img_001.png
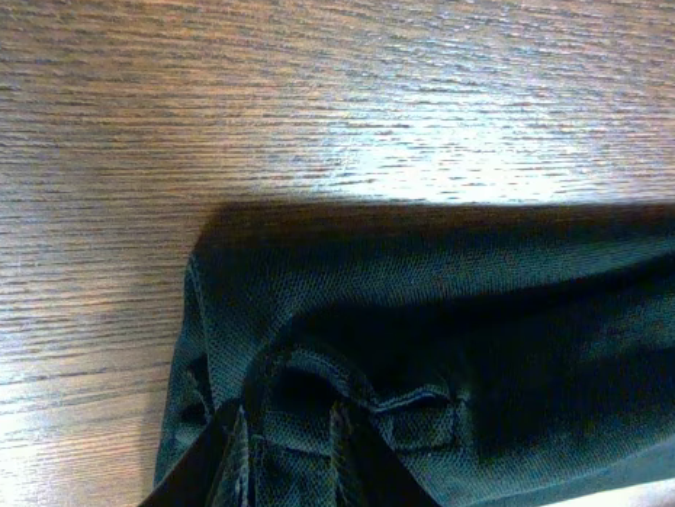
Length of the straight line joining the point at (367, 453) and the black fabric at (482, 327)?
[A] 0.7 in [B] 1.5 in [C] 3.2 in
[C] 3.2 in
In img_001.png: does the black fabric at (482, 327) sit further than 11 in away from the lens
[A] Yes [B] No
[B] No
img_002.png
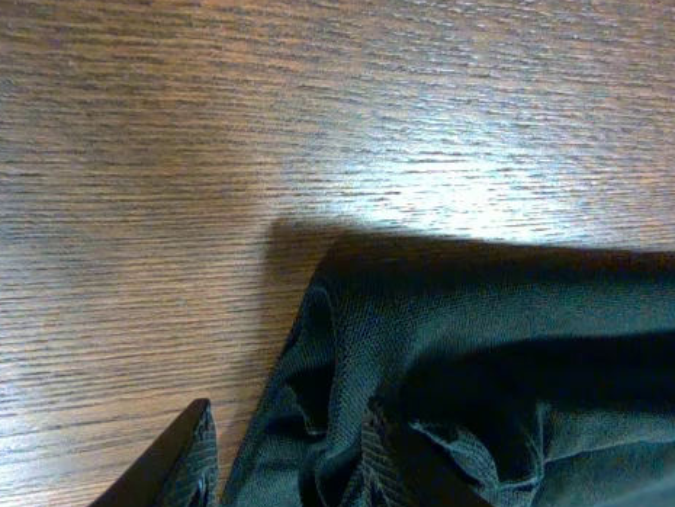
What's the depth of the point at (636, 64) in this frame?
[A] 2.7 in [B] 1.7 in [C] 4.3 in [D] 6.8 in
[C] 4.3 in
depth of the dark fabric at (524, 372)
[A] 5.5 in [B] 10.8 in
[A] 5.5 in
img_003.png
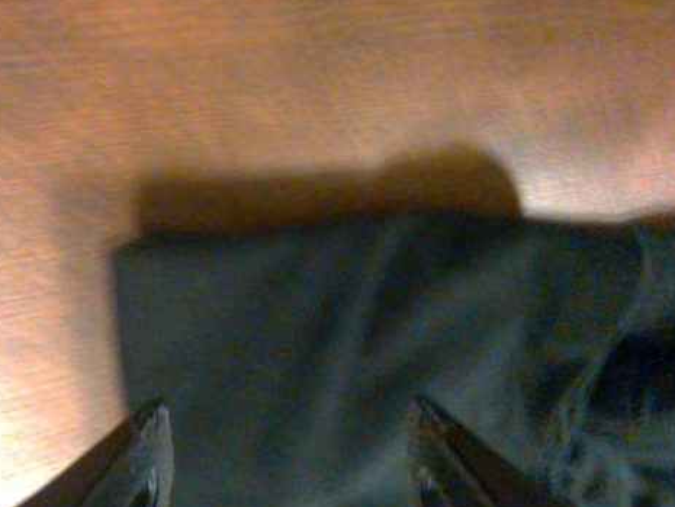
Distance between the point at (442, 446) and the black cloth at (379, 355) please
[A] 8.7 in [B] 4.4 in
[B] 4.4 in
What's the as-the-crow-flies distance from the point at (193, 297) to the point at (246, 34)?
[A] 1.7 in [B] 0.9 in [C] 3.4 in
[C] 3.4 in
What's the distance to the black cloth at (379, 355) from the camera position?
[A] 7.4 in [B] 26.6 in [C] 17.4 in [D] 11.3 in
[A] 7.4 in
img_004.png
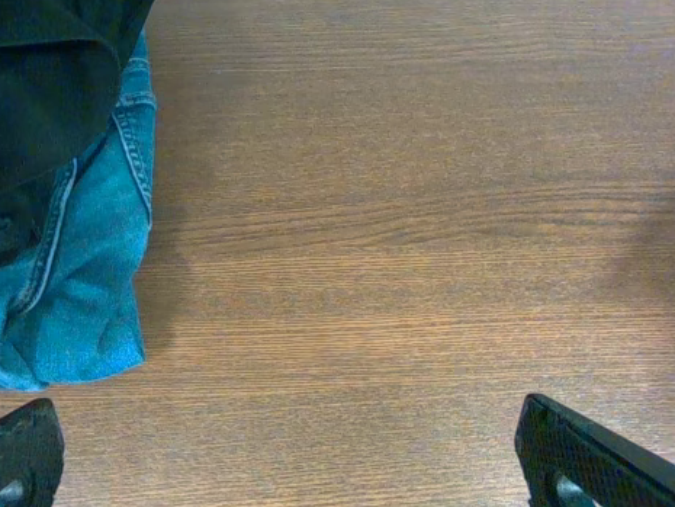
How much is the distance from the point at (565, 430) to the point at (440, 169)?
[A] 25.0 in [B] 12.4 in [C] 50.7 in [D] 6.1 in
[B] 12.4 in
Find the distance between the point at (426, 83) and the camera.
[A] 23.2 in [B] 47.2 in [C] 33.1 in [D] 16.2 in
[D] 16.2 in
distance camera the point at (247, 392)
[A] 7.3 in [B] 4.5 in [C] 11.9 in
[C] 11.9 in
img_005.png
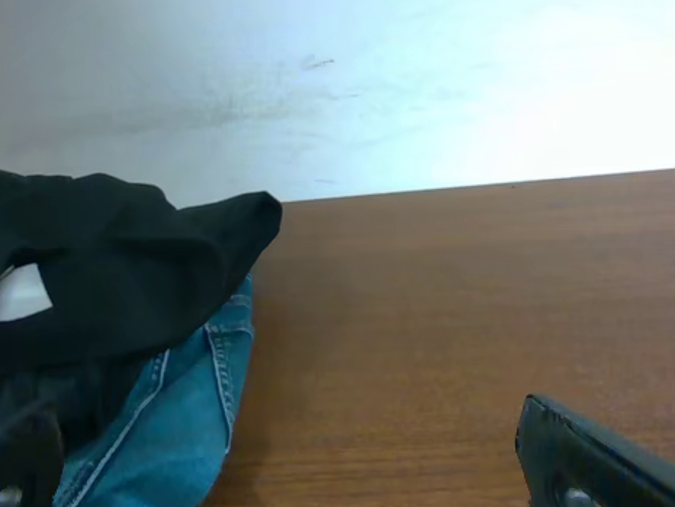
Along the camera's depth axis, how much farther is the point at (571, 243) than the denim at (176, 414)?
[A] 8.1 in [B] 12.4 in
[A] 8.1 in
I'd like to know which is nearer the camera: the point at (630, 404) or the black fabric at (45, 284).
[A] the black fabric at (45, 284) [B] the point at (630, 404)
[A] the black fabric at (45, 284)
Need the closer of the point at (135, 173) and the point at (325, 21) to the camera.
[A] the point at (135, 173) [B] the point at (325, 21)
[B] the point at (325, 21)
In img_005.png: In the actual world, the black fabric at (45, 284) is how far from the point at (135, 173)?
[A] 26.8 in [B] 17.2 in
[B] 17.2 in
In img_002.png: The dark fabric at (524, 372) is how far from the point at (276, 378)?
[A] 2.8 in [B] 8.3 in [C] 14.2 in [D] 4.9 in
[A] 2.8 in
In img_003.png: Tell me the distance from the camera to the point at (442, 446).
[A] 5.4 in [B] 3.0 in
[B] 3.0 in
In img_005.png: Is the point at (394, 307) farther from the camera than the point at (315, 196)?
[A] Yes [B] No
[B] No
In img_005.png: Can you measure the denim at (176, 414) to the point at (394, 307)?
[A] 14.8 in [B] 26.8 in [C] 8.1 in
[C] 8.1 in
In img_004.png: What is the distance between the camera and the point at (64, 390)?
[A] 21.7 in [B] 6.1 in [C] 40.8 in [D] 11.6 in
[D] 11.6 in
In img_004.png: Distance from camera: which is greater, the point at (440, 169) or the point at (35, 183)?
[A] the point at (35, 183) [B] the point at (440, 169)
[B] the point at (440, 169)
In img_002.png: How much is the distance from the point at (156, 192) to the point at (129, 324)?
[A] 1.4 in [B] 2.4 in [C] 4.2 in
[A] 1.4 in
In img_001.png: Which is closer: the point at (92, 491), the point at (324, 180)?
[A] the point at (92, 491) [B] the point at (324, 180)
[B] the point at (324, 180)
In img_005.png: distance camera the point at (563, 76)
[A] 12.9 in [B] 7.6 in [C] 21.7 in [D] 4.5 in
[C] 21.7 in
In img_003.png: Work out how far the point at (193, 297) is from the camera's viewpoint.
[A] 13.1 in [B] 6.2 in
[B] 6.2 in
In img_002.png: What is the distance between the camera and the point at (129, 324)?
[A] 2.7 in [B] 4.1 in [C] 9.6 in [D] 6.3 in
[B] 4.1 in
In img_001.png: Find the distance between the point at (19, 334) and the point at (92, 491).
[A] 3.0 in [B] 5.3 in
[A] 3.0 in
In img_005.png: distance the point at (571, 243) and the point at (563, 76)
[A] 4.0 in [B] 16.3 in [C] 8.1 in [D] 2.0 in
[C] 8.1 in
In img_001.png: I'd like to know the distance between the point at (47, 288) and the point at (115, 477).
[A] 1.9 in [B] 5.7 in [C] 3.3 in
[C] 3.3 in
